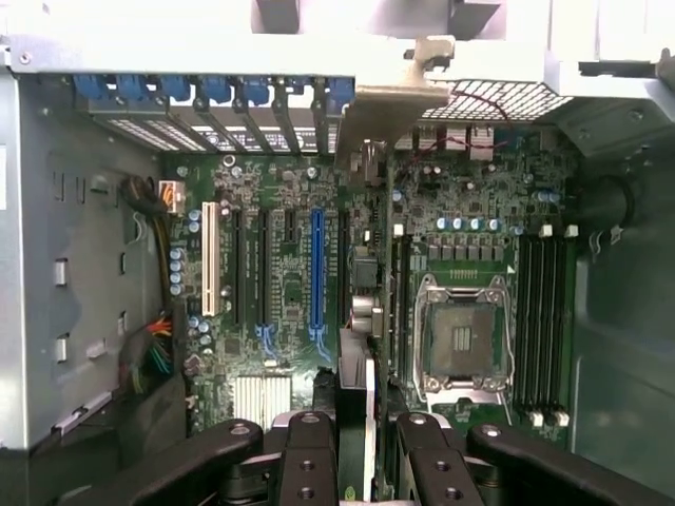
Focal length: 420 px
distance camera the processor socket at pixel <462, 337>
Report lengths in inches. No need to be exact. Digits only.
13
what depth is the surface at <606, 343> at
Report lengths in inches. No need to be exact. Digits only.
12
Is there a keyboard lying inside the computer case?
No, there isn't.
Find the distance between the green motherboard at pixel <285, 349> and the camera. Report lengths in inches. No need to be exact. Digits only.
13
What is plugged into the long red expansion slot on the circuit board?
The long slot is blue, not red, and it's empty.
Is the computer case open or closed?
Open
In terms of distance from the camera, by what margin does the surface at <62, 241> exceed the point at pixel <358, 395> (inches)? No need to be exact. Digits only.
3
